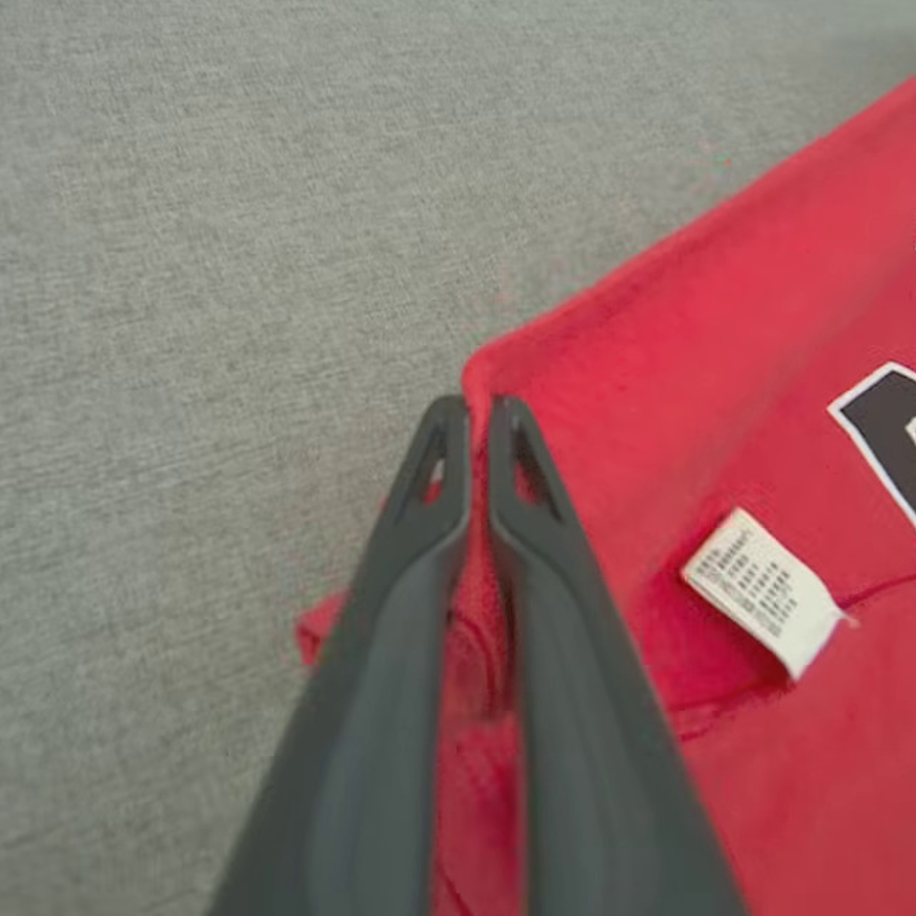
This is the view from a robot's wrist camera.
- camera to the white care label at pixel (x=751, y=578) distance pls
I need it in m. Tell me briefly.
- The depth of the white care label at pixel (x=751, y=578) is 0.153 metres.
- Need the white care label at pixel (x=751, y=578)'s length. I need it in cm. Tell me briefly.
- Measured end to end, the white care label at pixel (x=751, y=578) is approximately 3.3 centimetres.
